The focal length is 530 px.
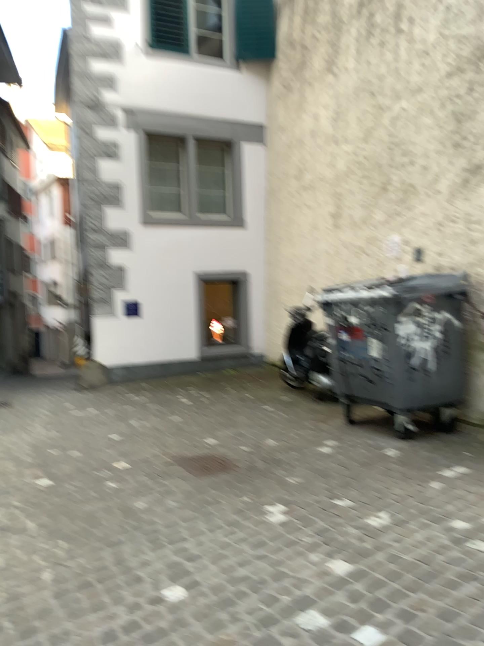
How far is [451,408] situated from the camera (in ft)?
14.2

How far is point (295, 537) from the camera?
2848 millimetres

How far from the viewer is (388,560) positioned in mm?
2506

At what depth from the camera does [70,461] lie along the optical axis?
4.36 metres

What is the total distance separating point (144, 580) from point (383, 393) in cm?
263

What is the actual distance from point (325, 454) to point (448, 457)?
916 mm

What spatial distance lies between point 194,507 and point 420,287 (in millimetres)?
2455

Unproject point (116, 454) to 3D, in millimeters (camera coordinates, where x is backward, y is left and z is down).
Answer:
(-4562, 1067, 1180)

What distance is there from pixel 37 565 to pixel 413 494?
219 centimetres

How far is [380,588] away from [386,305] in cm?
250

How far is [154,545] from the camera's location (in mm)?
2943

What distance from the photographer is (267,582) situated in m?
2.40

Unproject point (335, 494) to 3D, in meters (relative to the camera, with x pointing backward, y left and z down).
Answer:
(-3.36, -0.59, 1.12)

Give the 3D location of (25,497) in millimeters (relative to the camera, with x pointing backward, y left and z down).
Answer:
(-3717, 1501, 1260)

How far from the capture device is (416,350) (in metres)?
4.28

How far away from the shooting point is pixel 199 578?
253cm

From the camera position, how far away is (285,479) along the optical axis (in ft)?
12.3
